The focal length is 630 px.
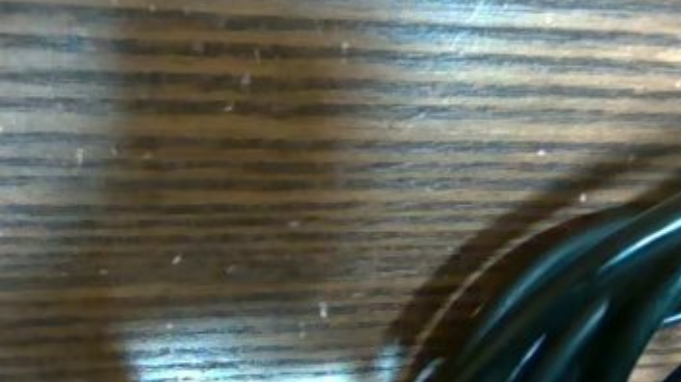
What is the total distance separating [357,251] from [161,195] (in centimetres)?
2.8

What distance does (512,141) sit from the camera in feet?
0.29

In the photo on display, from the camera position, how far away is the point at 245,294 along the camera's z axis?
0.09 metres

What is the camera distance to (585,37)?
0.09 m

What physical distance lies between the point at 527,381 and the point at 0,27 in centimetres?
8.2

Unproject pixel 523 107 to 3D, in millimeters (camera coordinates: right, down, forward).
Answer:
(26, -12, 88)

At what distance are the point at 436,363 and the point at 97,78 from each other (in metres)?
0.06

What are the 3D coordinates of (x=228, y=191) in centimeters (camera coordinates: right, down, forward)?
(-1.5, 0.0, 8.6)

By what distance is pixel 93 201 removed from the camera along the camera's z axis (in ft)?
0.28

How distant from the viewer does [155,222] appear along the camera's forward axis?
0.09 metres

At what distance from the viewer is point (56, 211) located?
8.4 centimetres

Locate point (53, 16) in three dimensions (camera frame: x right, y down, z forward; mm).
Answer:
(-34, -20, 78)

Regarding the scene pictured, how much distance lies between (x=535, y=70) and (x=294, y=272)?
44 mm

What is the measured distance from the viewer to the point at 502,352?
0.283 feet

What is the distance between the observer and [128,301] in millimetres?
88

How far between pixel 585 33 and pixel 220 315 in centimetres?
6.5

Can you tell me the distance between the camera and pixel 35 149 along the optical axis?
0.268ft

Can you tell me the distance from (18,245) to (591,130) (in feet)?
0.26
